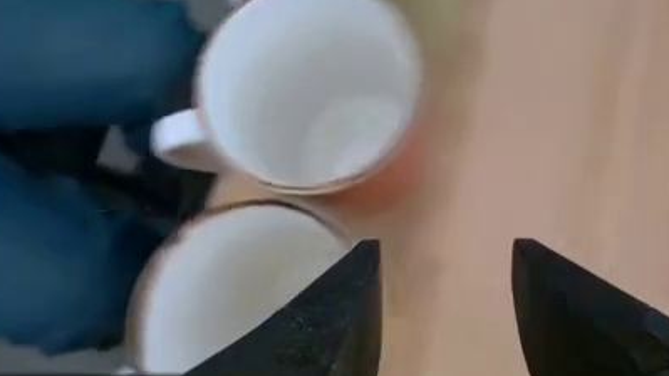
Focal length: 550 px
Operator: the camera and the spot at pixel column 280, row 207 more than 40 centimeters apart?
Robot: no
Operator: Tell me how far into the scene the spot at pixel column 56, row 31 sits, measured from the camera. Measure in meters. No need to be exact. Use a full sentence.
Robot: The spot at pixel column 56, row 31 sits 0.58 meters from the camera.
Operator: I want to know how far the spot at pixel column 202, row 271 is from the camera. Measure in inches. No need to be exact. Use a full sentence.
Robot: The estimated depth of the spot at pixel column 202, row 271 from the camera is 8 inches.
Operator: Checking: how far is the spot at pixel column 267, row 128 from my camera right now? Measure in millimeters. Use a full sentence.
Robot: Relative to the camera, the spot at pixel column 267, row 128 sits at a depth of 215 millimeters.
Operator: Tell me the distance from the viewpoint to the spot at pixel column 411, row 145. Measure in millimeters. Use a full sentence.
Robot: The spot at pixel column 411, row 145 has a depth from the camera of 324 millimeters.
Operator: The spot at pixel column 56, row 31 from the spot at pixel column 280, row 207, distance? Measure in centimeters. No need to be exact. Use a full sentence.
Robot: A straight line from the spot at pixel column 56, row 31 to the spot at pixel column 280, row 207 would be 48 centimeters long.
